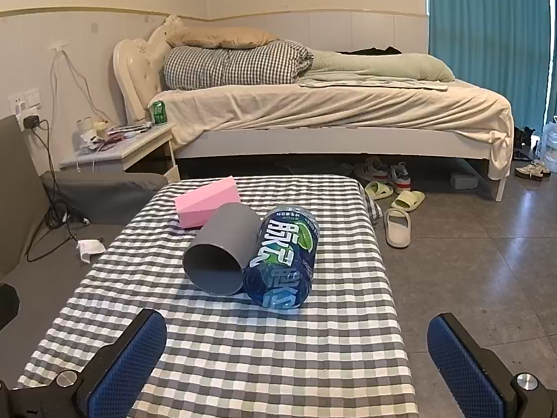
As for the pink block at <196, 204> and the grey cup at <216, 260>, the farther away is the pink block.
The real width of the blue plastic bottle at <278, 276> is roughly 2.3 in.
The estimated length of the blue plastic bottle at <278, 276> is 4.5 in.
